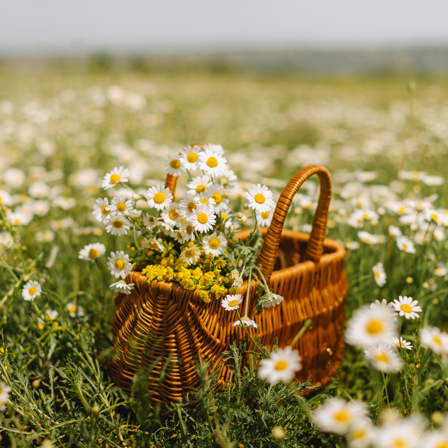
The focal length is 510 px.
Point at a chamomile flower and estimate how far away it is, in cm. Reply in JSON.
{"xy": [339, 415], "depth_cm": 37.8}
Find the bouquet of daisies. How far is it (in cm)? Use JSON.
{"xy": [189, 231], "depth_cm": 53.8}
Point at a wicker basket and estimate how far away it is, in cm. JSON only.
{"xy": [211, 322], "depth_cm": 51.8}
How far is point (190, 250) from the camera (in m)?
0.526
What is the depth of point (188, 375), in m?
0.529
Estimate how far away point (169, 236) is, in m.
0.570
